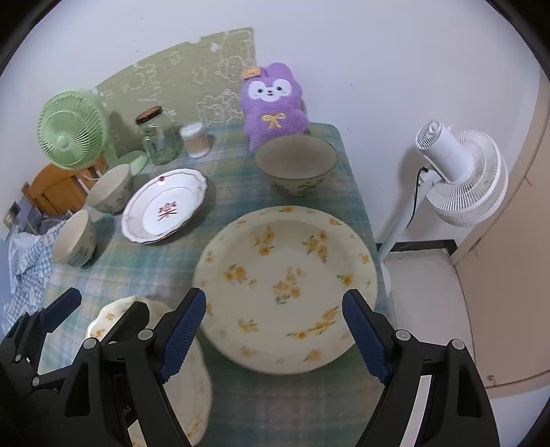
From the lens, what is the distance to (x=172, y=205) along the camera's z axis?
14.07 inches

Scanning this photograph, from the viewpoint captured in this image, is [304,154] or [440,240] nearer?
[304,154]

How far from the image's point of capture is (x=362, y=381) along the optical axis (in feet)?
0.57

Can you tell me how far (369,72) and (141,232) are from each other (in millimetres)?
614

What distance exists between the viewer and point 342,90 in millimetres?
423

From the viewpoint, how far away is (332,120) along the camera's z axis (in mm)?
497

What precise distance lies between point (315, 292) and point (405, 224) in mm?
514

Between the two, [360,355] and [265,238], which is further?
[265,238]

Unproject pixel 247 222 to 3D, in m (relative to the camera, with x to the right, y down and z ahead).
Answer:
(-0.035, -0.017, 0.278)

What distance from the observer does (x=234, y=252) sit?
0.867ft

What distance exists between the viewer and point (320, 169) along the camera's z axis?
31.3cm

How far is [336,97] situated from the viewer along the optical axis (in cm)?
44.1

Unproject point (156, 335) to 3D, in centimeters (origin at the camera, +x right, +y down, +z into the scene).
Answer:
(-4.7, 4.0, 6.9)

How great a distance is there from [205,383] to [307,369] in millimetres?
97

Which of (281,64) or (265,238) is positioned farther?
(281,64)

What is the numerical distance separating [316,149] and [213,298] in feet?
0.89

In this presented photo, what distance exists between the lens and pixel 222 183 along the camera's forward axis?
38.3 centimetres
